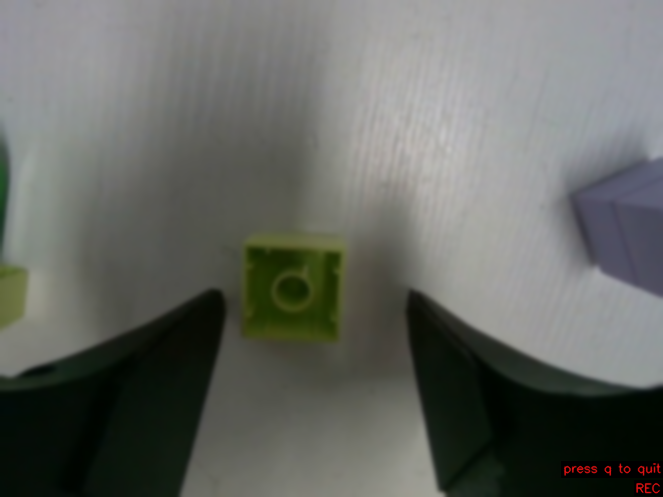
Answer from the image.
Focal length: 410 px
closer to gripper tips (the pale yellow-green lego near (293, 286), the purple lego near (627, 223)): the pale yellow-green lego
